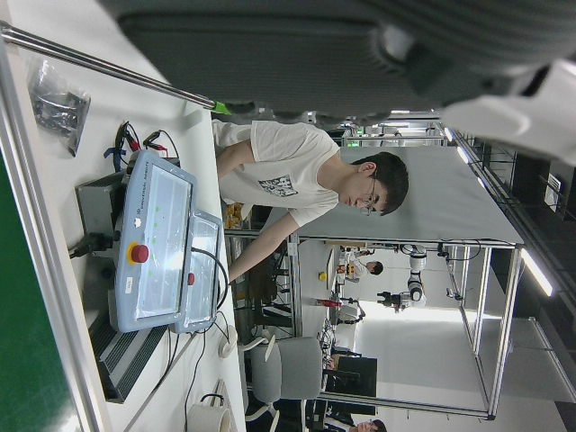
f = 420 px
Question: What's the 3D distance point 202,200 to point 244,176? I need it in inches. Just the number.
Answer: 11.4

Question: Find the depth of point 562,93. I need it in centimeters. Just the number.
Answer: 8.3

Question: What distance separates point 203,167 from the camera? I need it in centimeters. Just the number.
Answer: 111.9

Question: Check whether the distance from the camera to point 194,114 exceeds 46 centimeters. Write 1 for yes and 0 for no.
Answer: 1

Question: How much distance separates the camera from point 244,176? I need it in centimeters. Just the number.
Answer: 136.3

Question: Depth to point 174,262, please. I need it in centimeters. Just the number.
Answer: 79.7

